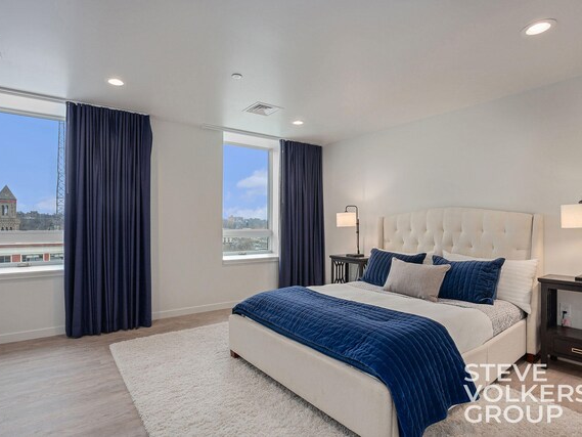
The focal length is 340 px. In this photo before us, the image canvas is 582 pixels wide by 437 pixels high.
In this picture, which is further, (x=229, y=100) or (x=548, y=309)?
(x=229, y=100)

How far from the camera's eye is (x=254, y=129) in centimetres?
473

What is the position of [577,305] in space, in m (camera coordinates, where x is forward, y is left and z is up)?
(3.09, -2.50, -0.76)

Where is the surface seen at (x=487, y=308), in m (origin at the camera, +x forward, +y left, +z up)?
(2.86, -1.60, -0.74)

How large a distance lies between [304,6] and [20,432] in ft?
9.98

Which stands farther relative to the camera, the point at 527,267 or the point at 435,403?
the point at 527,267

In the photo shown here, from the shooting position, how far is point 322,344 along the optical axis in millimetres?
2178

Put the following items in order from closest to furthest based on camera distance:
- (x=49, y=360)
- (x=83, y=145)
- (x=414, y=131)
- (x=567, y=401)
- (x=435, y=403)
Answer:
(x=435, y=403), (x=567, y=401), (x=49, y=360), (x=83, y=145), (x=414, y=131)

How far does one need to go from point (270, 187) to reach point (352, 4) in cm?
380

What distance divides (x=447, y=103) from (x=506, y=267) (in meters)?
1.79

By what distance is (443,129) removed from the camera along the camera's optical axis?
4109 millimetres

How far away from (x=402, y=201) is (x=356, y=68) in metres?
2.16

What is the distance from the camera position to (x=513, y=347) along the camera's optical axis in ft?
9.54

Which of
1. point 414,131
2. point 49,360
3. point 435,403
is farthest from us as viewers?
point 414,131

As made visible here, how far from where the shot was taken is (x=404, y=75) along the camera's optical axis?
3019mm

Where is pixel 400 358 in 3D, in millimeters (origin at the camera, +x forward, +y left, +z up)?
(1869, -587, -754)

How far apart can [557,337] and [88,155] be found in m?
4.74

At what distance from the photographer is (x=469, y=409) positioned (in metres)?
2.26

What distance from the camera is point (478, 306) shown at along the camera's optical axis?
290cm

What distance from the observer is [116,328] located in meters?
3.79

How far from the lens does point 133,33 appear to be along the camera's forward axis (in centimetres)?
232

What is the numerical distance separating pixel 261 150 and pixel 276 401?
13.5 feet
